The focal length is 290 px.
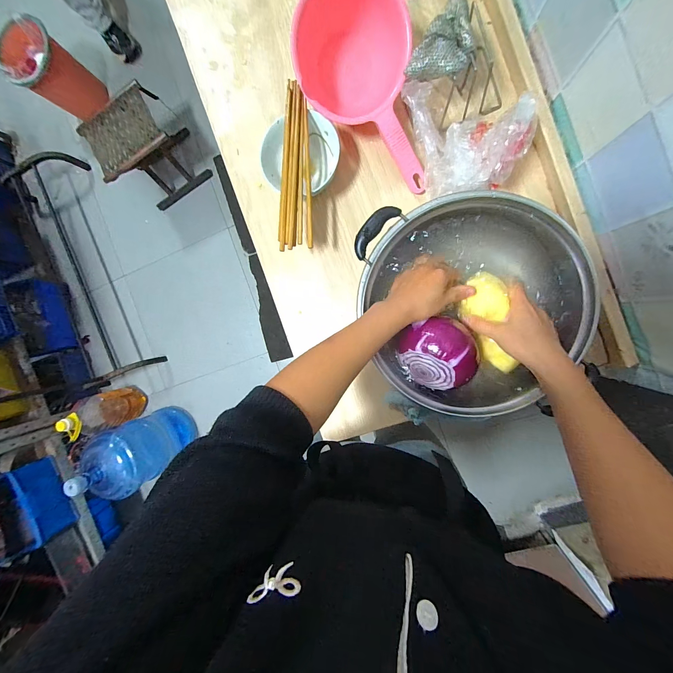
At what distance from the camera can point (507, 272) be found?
38.7cm

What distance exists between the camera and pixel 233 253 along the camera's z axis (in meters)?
1.401

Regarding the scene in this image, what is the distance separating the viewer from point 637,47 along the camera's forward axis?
28.6cm

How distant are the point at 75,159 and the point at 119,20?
25.07 inches

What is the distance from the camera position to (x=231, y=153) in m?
0.527

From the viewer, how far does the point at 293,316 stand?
1.740 feet

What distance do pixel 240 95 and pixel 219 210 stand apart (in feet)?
3.009

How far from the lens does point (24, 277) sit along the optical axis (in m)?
1.424

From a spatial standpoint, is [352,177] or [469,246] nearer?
[469,246]

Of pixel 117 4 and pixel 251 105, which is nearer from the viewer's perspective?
pixel 251 105

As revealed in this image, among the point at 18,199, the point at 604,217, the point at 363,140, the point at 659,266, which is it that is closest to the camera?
the point at 659,266

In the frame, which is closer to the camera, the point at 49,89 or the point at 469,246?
the point at 469,246

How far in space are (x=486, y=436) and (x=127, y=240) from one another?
6.113 ft

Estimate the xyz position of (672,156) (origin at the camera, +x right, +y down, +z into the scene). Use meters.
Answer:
(0.332, -0.178, 0.286)

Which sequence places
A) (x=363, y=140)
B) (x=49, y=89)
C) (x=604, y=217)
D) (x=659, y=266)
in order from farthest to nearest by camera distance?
(x=49, y=89)
(x=363, y=140)
(x=604, y=217)
(x=659, y=266)

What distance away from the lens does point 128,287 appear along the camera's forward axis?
1396 millimetres

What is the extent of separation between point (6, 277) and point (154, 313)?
64.5 centimetres

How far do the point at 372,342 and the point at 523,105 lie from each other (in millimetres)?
346

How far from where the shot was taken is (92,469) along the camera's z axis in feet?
3.395

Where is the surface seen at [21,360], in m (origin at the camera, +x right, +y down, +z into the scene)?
(-1.261, 0.096, 1.158)

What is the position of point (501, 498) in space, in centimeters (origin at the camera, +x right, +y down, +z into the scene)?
(68.0, 67.0, 119.6)

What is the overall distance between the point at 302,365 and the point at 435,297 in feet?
0.622

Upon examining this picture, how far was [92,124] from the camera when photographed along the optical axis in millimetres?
1085
